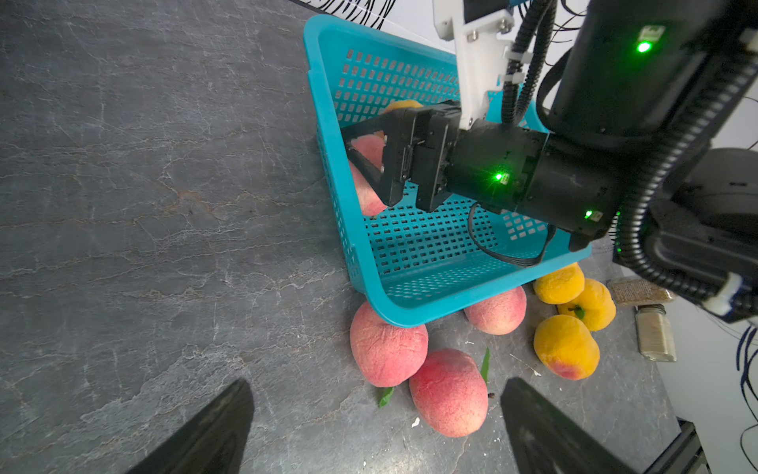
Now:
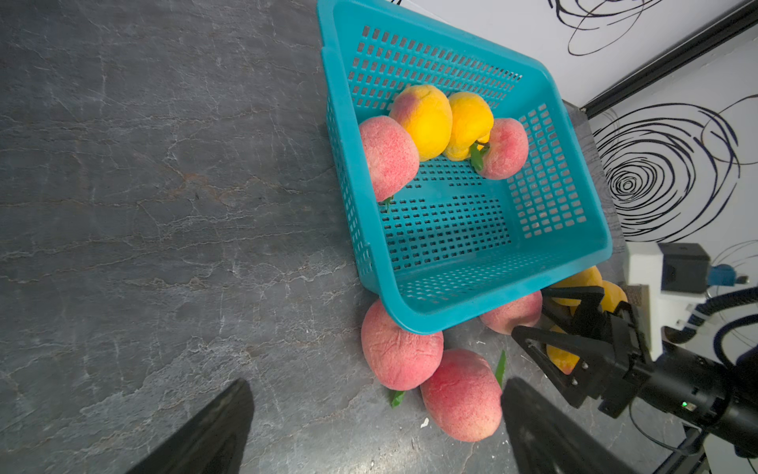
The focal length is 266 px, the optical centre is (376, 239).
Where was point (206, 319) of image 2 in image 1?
[200, 327]
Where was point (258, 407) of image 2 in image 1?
[255, 408]
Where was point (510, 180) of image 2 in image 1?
hidden
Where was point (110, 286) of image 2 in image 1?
[109, 298]
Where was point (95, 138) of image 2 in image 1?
[95, 161]
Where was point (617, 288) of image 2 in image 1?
[601, 285]
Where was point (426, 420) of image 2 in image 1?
[417, 419]
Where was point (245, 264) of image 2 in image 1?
[237, 274]
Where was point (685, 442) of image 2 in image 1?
[680, 437]
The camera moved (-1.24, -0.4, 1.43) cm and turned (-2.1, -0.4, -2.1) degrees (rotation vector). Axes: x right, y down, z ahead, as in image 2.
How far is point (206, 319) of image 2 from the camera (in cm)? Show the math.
Match in image 1: (200, 327)
Lens distortion: small
With the camera's turn undone = (200, 327) rotated by (2.1, 0.4, 2.1) degrees = (202, 310)
Shift in y = 310 - 319 = -9 px, too small to triangulate
Depth ~ 20.7 cm
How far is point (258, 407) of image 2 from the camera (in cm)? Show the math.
Match in image 1: (255, 408)
Lens distortion: small, but non-square pixels can throw off triangulation
Depth ~ 20.9 cm
